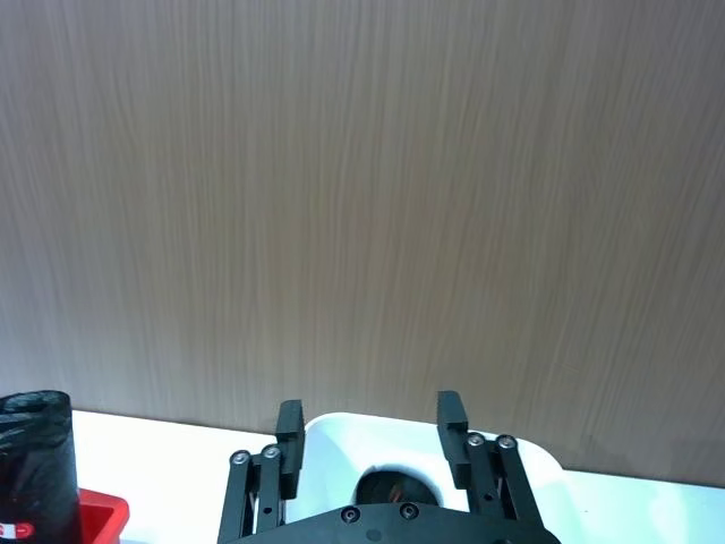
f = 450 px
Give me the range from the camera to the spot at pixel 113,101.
About 369 mm

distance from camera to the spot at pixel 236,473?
About 131 mm

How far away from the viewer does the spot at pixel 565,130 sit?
About 338 mm

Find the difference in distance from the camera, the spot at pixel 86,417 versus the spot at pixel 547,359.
About 72 mm

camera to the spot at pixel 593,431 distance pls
About 447 mm

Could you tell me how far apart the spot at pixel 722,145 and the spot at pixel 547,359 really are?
About 220 mm

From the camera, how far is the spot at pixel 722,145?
About 330 mm

